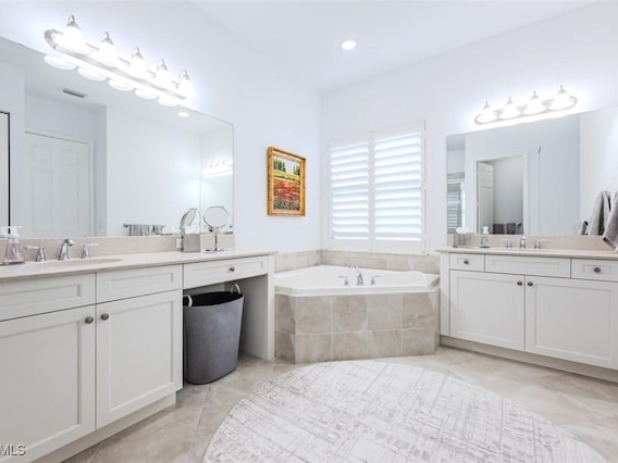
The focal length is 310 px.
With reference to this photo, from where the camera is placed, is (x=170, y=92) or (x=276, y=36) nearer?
(x=170, y=92)

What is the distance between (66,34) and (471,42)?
3.19 meters

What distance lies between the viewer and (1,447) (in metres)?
1.08

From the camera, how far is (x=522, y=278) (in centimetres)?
235

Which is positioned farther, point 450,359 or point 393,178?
point 393,178

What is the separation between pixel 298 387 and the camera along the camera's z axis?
6.46 feet

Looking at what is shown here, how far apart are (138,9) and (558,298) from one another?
3.44 m

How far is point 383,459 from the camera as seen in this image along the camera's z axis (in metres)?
1.36

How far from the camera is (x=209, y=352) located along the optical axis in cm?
202

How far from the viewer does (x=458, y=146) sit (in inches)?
120

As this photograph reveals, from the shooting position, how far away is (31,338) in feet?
3.78

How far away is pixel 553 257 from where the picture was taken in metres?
2.23

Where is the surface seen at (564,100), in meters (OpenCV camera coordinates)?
(2.03, -1.05, 2.58)

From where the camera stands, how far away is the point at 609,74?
2470mm

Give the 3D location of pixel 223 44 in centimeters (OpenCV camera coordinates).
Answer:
(-73, -160, 265)

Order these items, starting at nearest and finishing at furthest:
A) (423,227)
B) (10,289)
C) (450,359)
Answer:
(10,289)
(450,359)
(423,227)

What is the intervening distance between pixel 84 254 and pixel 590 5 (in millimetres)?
4002

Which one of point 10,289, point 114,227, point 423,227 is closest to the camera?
point 10,289

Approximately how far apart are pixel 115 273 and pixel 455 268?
7.99 ft

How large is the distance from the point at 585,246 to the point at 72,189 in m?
3.62

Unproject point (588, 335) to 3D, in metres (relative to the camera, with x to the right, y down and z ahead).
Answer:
(1.83, 0.68, 2.14)

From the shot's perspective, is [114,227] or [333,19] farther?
[333,19]

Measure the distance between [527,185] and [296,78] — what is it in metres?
2.50
